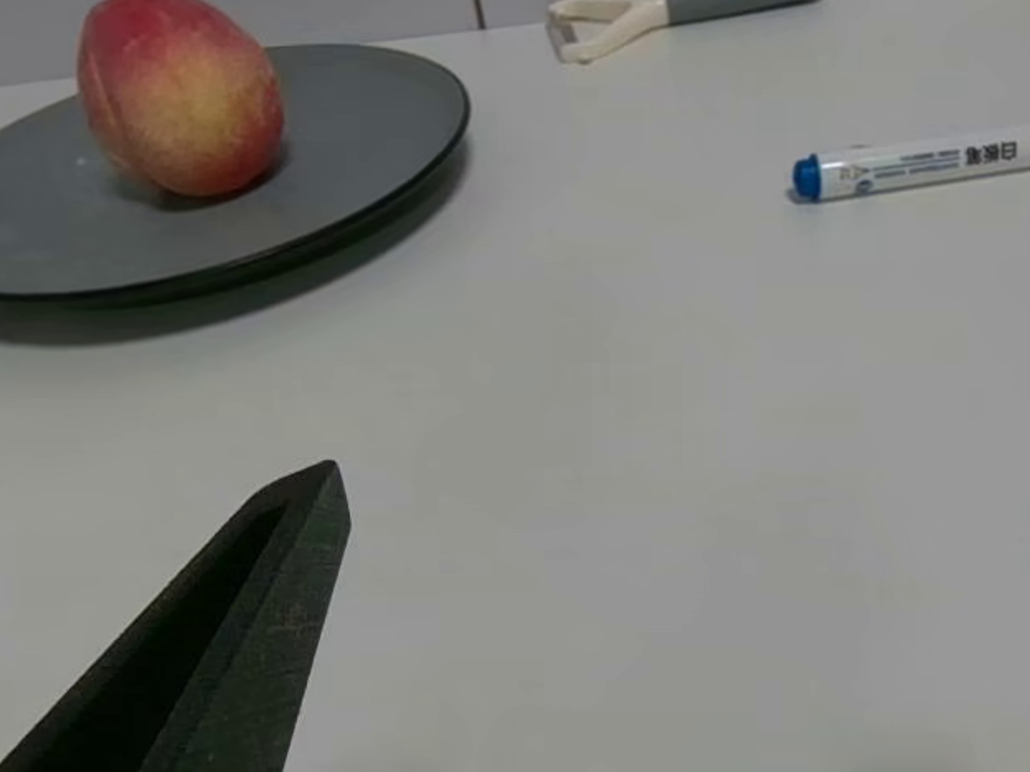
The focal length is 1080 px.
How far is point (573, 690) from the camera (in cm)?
26.0
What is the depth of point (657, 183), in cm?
44.6
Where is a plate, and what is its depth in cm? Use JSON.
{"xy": [355, 122], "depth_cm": 48.7}
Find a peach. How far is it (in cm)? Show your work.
Location: (179, 94)
Opposite edges: (80, 92), (281, 92)
Apparent span = 281 - 80 = 201 px
Real span ~ 7.5 cm
Depth = focal length * real span / apparent span = 1080 * 7.5 / 201 = 40.3 cm
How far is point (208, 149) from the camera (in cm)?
42.4
